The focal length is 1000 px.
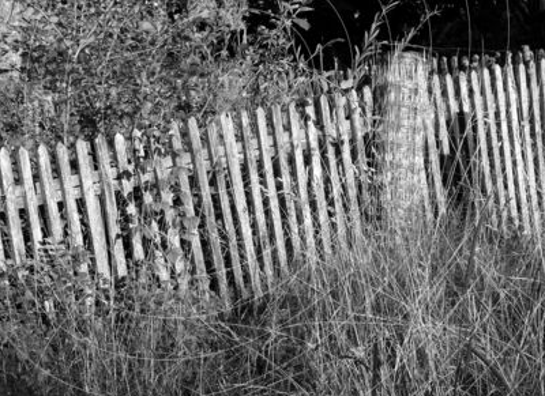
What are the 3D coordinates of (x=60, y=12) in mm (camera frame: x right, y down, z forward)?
(-1290, -1127, 5961)

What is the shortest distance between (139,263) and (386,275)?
4.60 feet

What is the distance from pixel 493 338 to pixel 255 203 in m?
2.01

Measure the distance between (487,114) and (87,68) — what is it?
275 cm

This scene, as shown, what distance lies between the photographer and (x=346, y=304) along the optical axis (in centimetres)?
414

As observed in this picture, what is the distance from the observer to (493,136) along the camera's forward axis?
6717mm

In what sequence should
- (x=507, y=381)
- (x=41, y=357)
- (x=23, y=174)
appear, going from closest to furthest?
1. (x=507, y=381)
2. (x=41, y=357)
3. (x=23, y=174)

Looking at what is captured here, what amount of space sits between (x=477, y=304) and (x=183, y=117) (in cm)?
214

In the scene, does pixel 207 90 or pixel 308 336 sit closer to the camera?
pixel 308 336

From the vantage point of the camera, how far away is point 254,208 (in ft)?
18.1

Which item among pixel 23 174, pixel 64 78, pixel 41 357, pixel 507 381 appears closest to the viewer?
pixel 507 381

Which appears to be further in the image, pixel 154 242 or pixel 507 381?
pixel 154 242

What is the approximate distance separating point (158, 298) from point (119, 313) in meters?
0.20

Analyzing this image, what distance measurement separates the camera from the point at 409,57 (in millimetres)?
5931

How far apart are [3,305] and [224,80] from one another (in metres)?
2.19

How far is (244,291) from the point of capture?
5.31 metres

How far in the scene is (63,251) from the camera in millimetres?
4662

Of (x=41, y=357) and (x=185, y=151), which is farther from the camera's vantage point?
(x=185, y=151)

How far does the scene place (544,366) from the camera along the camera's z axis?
3492 mm

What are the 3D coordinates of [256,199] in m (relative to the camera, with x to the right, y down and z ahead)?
(-0.09, 0.01, 5.40)

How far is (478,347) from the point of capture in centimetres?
357

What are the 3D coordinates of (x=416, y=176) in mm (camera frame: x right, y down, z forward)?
(840, -130, 5880)

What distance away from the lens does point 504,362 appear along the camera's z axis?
3635mm
